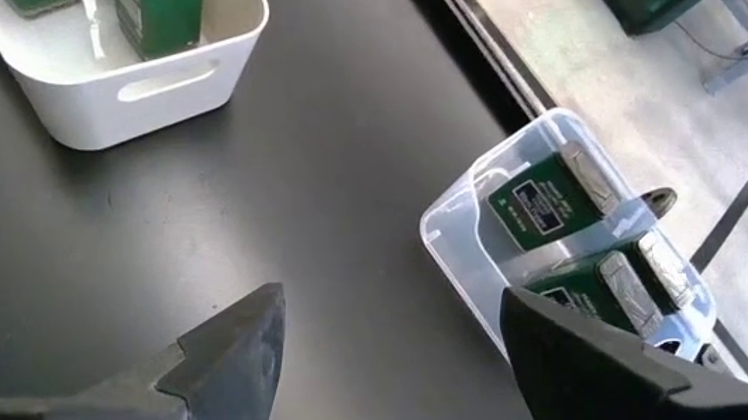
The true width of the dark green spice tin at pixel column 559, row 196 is 6 centimeters.
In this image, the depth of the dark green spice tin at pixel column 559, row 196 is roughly 33 centimeters.
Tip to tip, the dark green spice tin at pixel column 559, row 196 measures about 8 centimeters.
